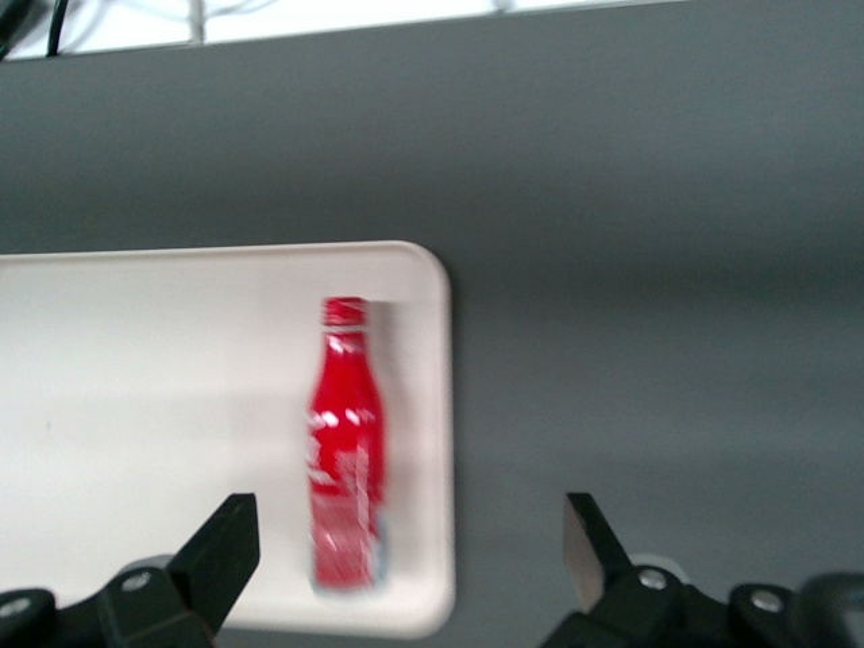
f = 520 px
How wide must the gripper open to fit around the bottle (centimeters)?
4.7
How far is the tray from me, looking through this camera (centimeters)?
38.4
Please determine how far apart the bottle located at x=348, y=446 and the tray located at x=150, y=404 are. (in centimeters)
16.7
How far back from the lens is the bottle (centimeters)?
32.9
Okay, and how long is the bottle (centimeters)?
19.0
